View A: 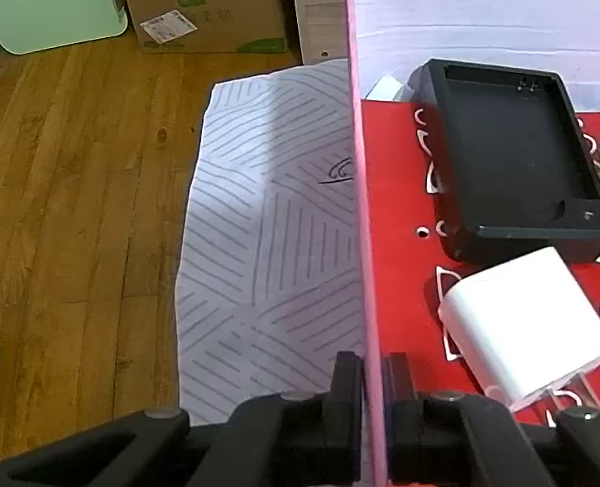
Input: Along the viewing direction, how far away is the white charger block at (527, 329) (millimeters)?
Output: Approx. 163 mm
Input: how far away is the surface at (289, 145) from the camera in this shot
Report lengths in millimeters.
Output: Approx. 257 mm
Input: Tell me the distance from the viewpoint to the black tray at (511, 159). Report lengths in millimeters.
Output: Approx. 209 mm
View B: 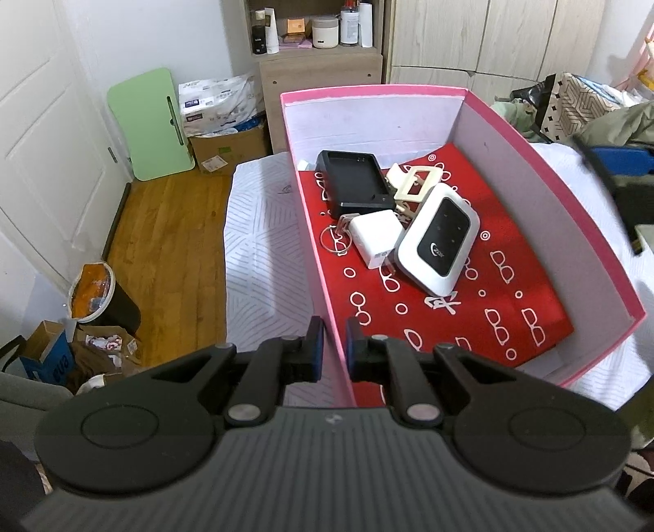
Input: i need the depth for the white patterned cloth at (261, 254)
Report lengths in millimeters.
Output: Approx. 263 mm
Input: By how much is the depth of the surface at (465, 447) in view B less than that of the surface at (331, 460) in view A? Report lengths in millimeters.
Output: 48 mm
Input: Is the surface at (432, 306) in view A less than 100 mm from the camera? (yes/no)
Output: No
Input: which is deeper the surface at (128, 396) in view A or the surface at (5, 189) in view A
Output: The surface at (5, 189) in view A
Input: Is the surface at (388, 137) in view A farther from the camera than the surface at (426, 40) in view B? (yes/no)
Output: No
